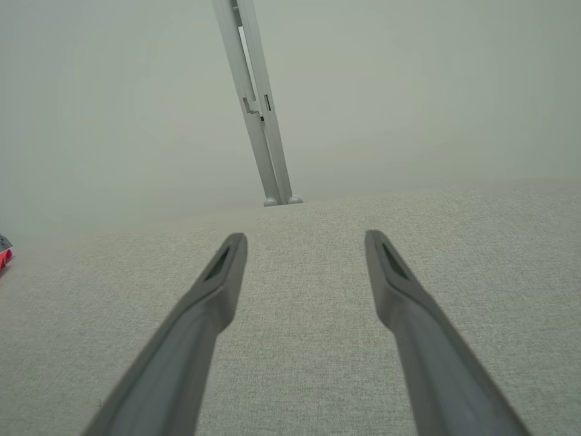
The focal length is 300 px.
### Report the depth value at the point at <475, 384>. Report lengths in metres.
~0.060 metres

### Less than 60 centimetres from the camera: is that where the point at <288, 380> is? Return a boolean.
true

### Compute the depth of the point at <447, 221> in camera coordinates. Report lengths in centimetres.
~35.5 centimetres

